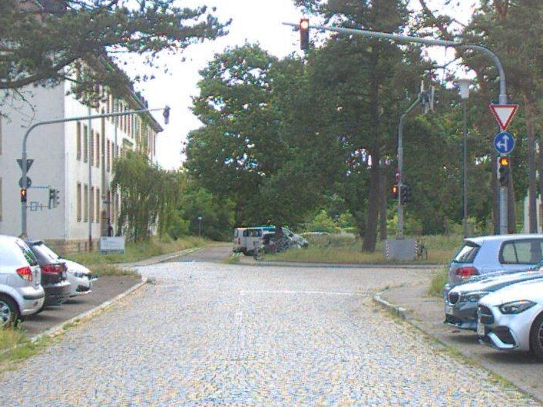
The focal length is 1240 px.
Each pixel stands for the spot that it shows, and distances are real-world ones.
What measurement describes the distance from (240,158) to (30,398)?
2605 inches

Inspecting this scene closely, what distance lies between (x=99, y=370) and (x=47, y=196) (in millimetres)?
55656

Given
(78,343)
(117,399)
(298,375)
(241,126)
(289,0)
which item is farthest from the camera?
(241,126)

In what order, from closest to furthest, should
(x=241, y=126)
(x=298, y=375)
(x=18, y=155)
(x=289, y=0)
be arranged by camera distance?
(x=298, y=375)
(x=289, y=0)
(x=18, y=155)
(x=241, y=126)

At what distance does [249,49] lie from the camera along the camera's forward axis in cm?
7842

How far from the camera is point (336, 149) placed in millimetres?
61989

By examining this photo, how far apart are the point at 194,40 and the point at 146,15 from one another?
2908mm

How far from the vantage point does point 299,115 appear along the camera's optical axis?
2497 inches

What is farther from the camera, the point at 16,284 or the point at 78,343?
the point at 16,284

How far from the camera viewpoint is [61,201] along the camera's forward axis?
68400mm

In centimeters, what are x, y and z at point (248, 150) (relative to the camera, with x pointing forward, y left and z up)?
(7519, 138, 306)

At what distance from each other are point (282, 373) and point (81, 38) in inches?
1019

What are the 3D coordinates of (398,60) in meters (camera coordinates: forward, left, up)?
(60.40, -6.22, 6.64)

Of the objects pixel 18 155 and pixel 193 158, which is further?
pixel 193 158

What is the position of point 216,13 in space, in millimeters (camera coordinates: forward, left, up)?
(39107, 1694, 5661)

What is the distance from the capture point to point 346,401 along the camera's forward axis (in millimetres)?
11127

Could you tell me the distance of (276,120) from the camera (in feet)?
245

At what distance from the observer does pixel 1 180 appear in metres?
68.4

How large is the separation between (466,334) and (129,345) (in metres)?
5.36

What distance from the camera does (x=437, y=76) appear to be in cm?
6100

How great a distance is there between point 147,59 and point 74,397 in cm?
2895

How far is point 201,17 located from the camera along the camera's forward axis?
38.7 m

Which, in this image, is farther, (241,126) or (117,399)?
(241,126)
